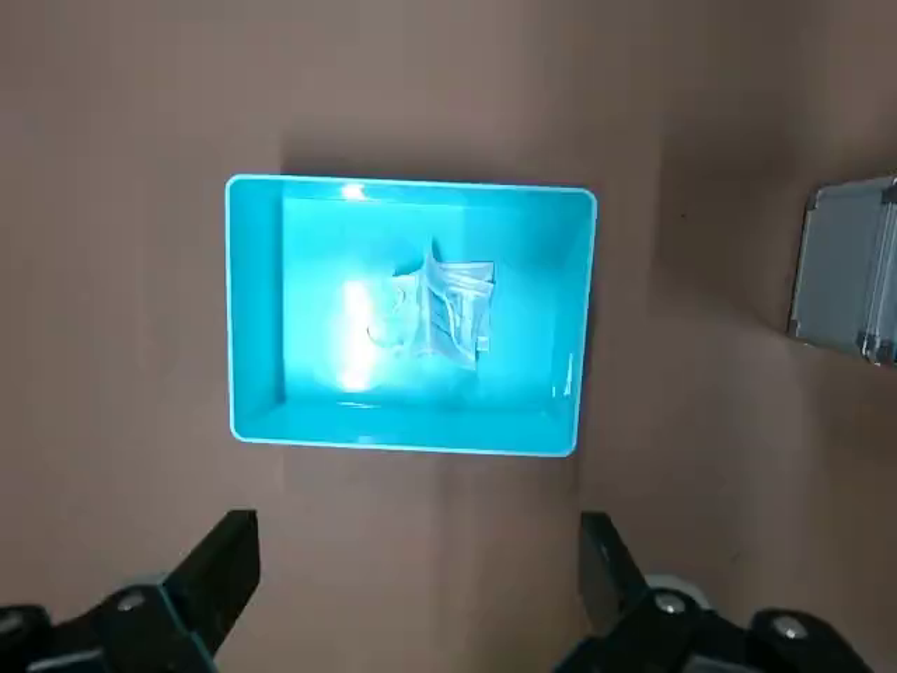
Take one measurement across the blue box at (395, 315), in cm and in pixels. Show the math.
Actual size: about 32.4 cm
Edges: (227, 308), (586, 324)
Apparent size = sqrt((586 - 227)^2 + (324 - 308)^2) = 359 px
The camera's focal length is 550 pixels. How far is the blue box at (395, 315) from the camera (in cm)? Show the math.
Distance = focal length * actual size / apparent size = 550 * 32.4 / 359 = 49.6 cm
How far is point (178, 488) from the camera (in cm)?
61.6
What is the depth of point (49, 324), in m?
0.587
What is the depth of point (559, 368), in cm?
55.8
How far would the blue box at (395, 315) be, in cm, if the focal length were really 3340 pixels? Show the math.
Distance = focal length * actual size / apparent size = 3340 * 32.4 / 359 = 301.4 cm
